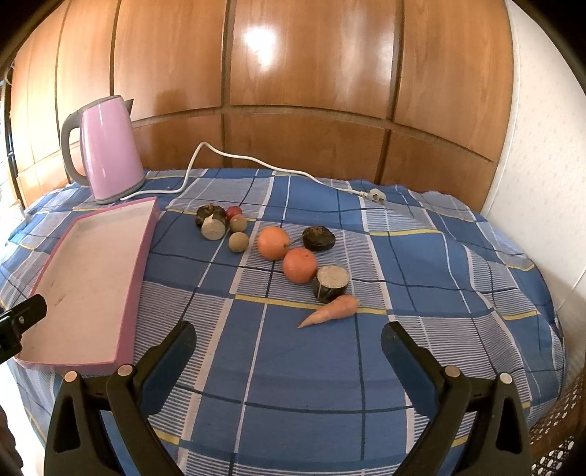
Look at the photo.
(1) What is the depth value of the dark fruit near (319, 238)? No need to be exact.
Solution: 29 cm
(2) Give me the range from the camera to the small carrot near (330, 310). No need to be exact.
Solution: 20 cm
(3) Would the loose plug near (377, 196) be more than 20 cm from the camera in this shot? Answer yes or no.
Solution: Yes
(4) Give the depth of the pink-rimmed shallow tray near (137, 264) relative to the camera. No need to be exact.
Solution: 21 cm
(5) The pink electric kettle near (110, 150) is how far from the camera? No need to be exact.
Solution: 32 cm
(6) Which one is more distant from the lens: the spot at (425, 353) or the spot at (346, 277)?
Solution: The spot at (346, 277)
